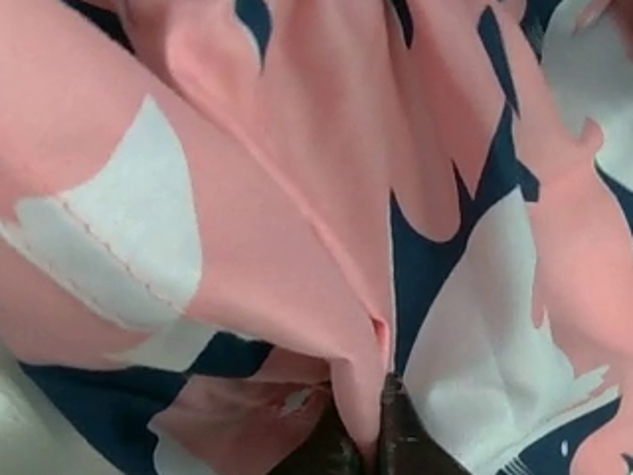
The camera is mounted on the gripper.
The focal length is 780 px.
What's the depth of the surface at (x=345, y=101) in this frame?
A. 150 mm
B. 86 mm
A
When you look at this photo, can you tell me which of the two, the surface at (x=190, y=444) or the surface at (x=396, y=70), is positioned farther away from the camera that took it?
A. the surface at (x=190, y=444)
B. the surface at (x=396, y=70)
B
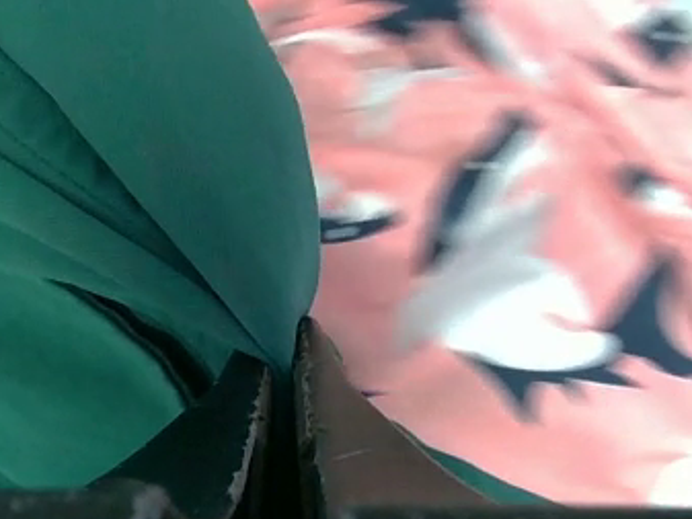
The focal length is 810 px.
What's the depth of the surface at (x=226, y=146) in this frame?
A. 165 mm
B. 76 mm
A
When you look at this photo, can you tell me which of the two, the surface at (x=85, y=216) or the surface at (x=491, y=431), is positioned farther away from the camera that took it?
A. the surface at (x=85, y=216)
B. the surface at (x=491, y=431)
B
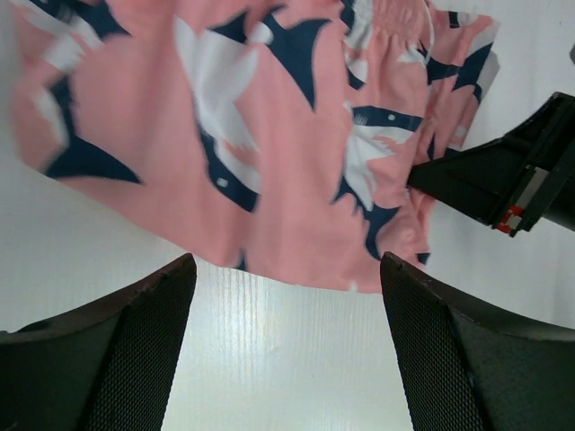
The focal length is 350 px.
What's the depth of the surface at (x=137, y=21) in this frame?
A. 178 mm
B. 102 mm
C. 58 mm
A
When you look at this photo, can you tell me which of the two, the surface at (x=18, y=261) or the surface at (x=495, y=382), is positioned farther away from the camera that took it?
A. the surface at (x=495, y=382)
B. the surface at (x=18, y=261)
B
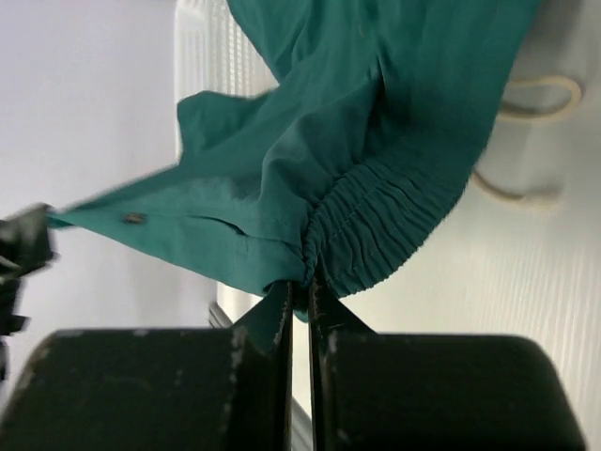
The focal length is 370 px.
What's the depth of the surface at (x=425, y=108) in this frame?
A. 251 mm
B. 784 mm
C. 444 mm
D. 1385 mm
A
When you look at this photo, can you tell me which of the two, the surface at (x=467, y=296) or the surface at (x=484, y=111), is positioned farther away from the camera that took it?
A. the surface at (x=484, y=111)
B. the surface at (x=467, y=296)
B
